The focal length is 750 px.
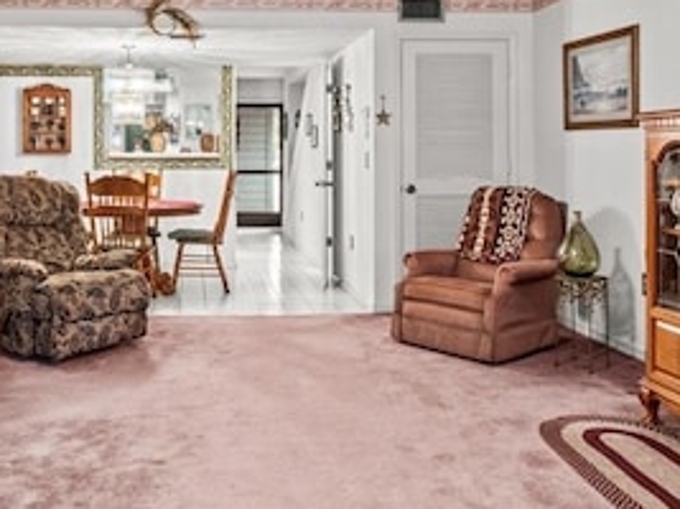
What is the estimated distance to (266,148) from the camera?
10.9 metres

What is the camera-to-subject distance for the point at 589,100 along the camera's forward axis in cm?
495

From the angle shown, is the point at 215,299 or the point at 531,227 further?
the point at 215,299

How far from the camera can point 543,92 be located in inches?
217

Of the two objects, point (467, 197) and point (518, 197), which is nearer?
point (518, 197)

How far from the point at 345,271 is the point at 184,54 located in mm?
2603

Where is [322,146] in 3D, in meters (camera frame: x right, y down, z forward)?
(-0.21, -1.13, 7.62)

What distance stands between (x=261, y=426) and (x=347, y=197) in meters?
3.43

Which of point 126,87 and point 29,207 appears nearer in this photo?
point 29,207

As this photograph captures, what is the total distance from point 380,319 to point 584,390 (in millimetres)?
1737

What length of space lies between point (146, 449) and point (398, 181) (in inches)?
121

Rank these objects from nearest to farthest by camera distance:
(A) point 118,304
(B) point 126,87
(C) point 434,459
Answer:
(C) point 434,459 → (A) point 118,304 → (B) point 126,87

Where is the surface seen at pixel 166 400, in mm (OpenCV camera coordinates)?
(-838, 683, 3568)

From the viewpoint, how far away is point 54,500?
2.52 metres

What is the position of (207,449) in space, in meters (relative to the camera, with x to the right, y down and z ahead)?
(-0.54, 0.76, 3.04)

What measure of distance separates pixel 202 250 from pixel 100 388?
4.37 metres

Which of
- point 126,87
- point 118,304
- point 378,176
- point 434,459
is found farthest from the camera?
point 126,87

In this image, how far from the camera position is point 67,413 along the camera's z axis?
10.9 feet

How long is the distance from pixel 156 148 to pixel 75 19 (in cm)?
285

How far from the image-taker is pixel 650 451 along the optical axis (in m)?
3.26

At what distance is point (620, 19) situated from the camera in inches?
181

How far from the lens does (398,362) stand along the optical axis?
4.37 metres

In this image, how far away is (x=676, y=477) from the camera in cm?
302
